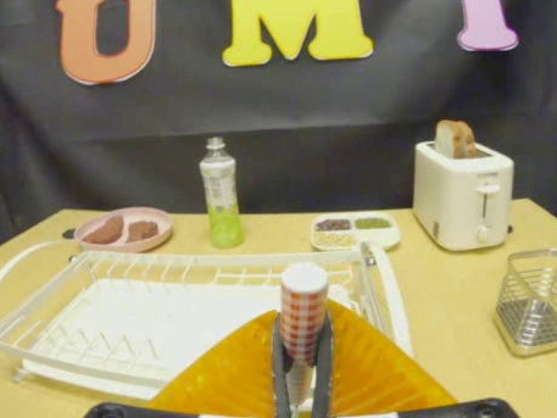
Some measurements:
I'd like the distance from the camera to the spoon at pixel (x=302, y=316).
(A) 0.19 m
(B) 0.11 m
(B) 0.11 m

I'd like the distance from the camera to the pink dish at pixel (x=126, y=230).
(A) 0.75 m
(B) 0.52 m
(A) 0.75 m

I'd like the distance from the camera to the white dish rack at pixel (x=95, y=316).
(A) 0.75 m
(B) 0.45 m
(B) 0.45 m

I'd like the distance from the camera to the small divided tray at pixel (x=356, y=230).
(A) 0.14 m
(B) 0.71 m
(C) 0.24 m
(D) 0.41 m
(B) 0.71 m

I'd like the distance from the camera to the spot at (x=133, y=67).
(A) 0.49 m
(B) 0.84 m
(B) 0.84 m

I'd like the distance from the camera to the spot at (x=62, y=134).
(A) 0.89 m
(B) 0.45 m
(A) 0.89 m

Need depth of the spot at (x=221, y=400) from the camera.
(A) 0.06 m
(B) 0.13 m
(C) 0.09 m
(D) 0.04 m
(C) 0.09 m

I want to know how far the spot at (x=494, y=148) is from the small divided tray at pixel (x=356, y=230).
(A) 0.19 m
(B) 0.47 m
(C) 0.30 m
(B) 0.47 m

